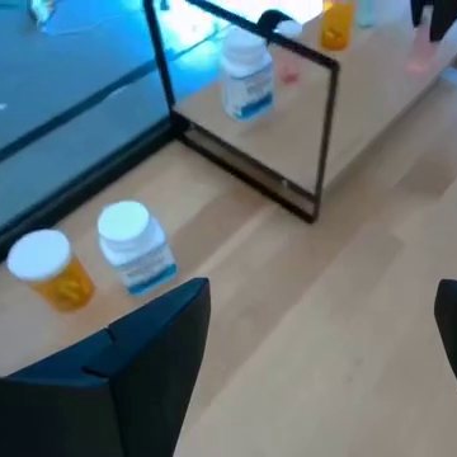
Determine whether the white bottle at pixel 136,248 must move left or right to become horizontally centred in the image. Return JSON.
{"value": "right"}
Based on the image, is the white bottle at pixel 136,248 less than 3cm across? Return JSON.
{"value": false}
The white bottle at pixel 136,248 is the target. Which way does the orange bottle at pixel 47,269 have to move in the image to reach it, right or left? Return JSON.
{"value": "right"}
